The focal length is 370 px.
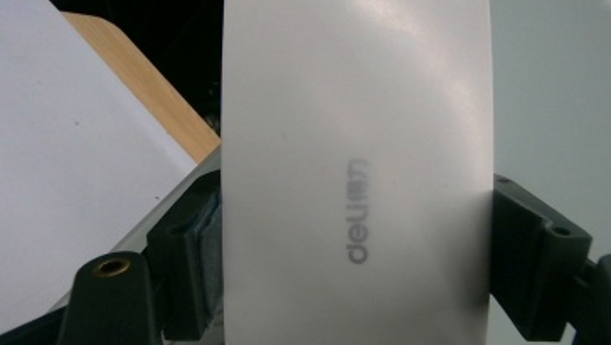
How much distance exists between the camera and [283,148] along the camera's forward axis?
0.083 meters

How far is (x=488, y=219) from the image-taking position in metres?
0.083

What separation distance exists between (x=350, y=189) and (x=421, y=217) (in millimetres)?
17

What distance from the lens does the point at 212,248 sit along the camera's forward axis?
78 millimetres

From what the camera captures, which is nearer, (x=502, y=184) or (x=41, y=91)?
(x=502, y=184)

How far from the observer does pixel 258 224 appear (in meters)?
0.084

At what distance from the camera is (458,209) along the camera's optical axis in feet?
0.270

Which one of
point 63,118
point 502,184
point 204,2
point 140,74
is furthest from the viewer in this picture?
point 204,2

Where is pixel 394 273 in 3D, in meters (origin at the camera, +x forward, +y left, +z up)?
(0.082, -0.020, -0.023)

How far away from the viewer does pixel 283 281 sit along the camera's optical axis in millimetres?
84

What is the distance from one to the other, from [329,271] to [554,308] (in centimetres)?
4.7

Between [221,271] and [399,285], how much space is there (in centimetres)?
4.1

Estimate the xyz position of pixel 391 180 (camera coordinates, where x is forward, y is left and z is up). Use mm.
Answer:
(82, -20, -2)

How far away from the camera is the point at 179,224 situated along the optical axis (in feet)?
0.233

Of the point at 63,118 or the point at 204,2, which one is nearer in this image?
the point at 63,118

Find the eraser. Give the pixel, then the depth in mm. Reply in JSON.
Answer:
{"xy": [355, 184], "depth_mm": 83}

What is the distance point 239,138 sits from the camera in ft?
0.275

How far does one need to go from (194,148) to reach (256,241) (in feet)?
1.148
